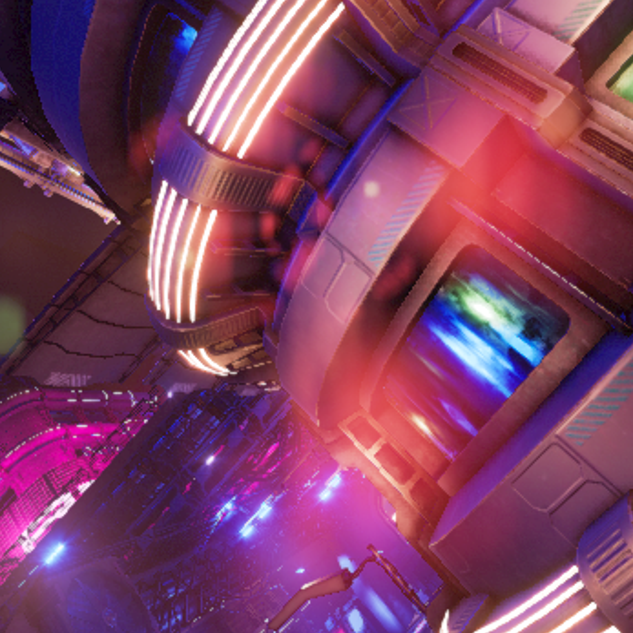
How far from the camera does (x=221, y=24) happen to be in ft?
17.5

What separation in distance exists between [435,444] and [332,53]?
4.29 meters

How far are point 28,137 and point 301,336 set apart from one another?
10138 millimetres

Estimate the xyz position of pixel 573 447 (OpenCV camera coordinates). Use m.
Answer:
(1.78, 0.86, 4.35)

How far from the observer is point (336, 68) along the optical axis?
16.7 feet

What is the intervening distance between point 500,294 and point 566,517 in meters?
1.72

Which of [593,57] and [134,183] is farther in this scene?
[134,183]

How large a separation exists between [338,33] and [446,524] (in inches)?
184

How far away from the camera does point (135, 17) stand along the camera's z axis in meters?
6.57

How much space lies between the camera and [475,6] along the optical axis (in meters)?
5.06

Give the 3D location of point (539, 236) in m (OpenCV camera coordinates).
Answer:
(1.77, -0.67, 4.69)

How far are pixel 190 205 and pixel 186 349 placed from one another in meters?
2.27

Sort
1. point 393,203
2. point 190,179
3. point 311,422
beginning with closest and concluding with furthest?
point 393,203 → point 190,179 → point 311,422

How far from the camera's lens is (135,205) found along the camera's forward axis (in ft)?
30.0

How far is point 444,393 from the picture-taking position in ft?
19.2

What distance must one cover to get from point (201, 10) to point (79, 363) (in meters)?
9.24

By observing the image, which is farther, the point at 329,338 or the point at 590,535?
the point at 329,338

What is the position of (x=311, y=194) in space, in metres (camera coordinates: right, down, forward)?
(-0.06, -1.24, 5.68)

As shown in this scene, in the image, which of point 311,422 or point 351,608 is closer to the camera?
point 311,422

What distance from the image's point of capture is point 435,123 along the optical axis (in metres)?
4.34

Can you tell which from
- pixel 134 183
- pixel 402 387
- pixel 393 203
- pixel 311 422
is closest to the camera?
pixel 393 203

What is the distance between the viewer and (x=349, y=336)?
5.45 metres

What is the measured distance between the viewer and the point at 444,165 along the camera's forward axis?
445 cm
